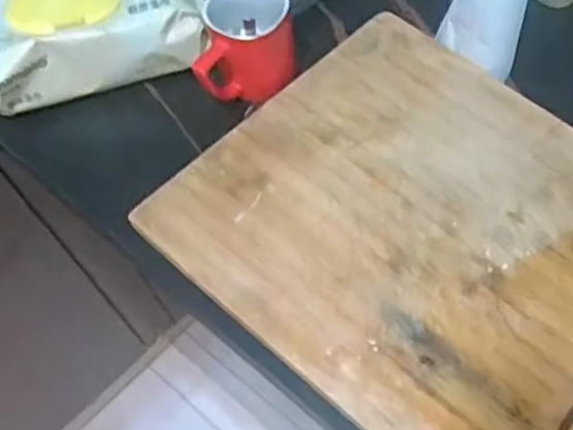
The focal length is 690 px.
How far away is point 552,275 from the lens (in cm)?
54.4

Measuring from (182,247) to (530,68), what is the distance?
476mm

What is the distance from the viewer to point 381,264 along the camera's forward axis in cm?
56.4

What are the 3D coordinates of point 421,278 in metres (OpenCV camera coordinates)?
(0.111, 0.052, 0.553)

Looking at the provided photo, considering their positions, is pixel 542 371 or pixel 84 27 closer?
pixel 542 371

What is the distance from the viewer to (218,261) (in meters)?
0.58

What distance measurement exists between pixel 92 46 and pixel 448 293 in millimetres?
385

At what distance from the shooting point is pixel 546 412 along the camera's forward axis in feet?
1.58

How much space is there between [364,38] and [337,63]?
0.04m

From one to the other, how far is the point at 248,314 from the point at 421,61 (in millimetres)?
306

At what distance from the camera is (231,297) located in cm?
56.1

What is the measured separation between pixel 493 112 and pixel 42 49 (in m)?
0.41

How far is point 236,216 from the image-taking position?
601mm

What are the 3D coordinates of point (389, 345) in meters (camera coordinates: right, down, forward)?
(0.080, 0.102, 0.525)

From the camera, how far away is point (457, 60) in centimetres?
67.4

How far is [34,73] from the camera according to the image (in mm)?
665

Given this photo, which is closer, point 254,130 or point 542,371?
point 542,371

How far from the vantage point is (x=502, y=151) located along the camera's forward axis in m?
0.61

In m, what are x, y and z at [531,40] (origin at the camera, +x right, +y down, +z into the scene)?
(0.288, -0.205, 0.791)

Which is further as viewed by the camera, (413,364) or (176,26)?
(176,26)

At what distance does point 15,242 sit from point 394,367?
3.838 feet

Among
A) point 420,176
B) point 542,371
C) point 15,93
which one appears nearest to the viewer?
point 542,371

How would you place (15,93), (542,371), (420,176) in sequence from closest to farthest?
1. (542,371)
2. (420,176)
3. (15,93)
